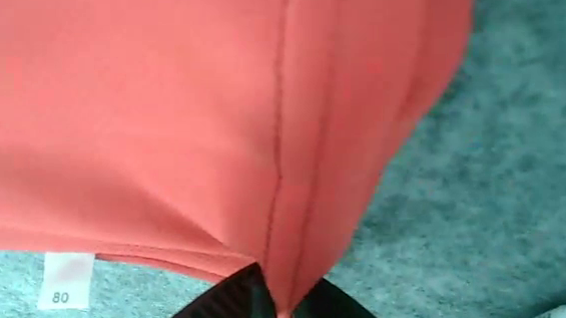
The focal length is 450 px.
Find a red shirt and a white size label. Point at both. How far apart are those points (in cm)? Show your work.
Red shirt: pixel (183, 92), depth ~ 8.8 cm
White size label: pixel (65, 280), depth ~ 15.6 cm
Gap in the image plane ~ 7.7 cm
Depth gap = 15.6 - 8.8 = 6.8 cm
Total distance = sqrt(gap in the image plane**2 + depth gap**2) = sqrt(7.7**2 + 6.8**2) = 10.3 cm
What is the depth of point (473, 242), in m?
0.117
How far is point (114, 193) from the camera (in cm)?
11.2
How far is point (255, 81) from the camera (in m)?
0.083
